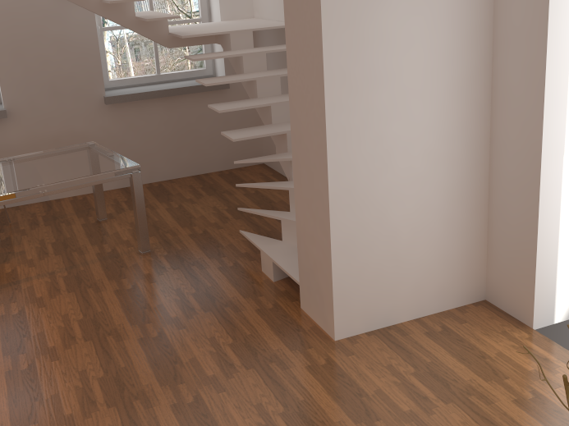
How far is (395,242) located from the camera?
445cm

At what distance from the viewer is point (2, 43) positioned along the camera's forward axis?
685cm

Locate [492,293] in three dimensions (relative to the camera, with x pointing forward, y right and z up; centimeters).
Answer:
(480, 135, -52)

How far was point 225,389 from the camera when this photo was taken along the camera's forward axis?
405 cm

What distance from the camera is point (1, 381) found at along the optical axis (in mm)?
4259

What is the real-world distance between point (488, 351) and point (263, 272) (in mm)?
1834

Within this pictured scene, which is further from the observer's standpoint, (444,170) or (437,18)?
(444,170)

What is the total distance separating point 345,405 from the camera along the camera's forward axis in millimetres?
3852

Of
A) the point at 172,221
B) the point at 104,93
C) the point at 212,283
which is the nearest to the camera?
the point at 212,283

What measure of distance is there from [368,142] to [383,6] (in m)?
0.76

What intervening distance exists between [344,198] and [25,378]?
2135 mm

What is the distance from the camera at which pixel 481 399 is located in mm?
3844

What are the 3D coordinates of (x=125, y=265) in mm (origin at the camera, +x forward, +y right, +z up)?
(5759, -1261, -415)

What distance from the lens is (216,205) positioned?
23.0 feet

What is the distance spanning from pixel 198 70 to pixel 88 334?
4.08m

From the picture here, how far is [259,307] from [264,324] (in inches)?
9.8

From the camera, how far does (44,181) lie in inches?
214

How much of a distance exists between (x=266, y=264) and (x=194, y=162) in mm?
2880

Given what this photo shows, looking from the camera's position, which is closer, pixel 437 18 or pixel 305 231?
pixel 437 18

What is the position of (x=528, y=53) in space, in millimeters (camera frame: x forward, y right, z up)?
(4054, 1360, 889)

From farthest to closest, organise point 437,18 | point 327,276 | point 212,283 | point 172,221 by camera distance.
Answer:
point 172,221
point 212,283
point 327,276
point 437,18

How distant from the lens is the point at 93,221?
679cm

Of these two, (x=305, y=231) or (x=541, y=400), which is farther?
(x=305, y=231)
